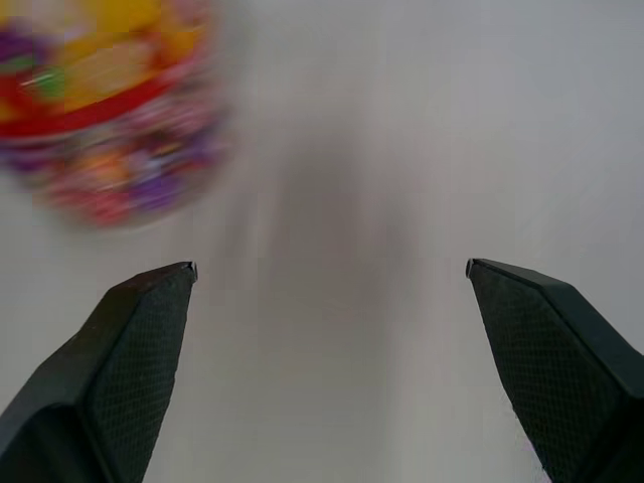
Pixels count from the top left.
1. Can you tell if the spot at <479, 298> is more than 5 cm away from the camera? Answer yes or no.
Yes
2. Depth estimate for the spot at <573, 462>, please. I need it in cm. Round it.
6
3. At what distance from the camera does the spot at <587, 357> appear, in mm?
61
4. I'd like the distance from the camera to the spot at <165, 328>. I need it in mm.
81
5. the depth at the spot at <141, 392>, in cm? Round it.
7
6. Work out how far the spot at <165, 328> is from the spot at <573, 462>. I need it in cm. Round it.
8
